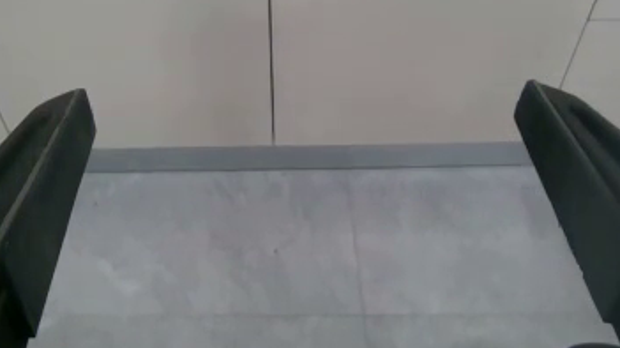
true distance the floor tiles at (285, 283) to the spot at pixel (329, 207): 16 centimetres
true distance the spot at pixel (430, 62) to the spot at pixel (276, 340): 43 centimetres
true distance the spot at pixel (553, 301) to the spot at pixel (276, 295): 39 centimetres
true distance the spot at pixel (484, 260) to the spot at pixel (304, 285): 27 centimetres
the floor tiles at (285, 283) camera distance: 85 centimetres
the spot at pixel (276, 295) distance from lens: 84 centimetres
